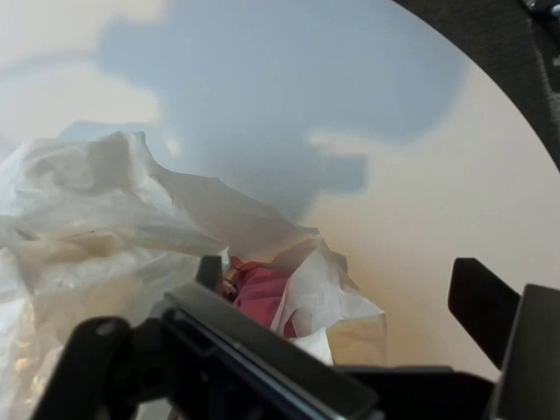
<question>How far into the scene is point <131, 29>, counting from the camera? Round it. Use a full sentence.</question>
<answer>Relative to the camera, point <131, 29> sits at a depth of 33 cm.</answer>
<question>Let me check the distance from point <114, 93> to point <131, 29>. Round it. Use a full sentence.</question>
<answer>The distance of point <114, 93> from point <131, 29> is about 5 cm.</answer>
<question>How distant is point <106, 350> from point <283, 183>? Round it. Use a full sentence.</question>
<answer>The 3D distance between point <283, 183> and point <106, 350> comes to 30 cm.</answer>
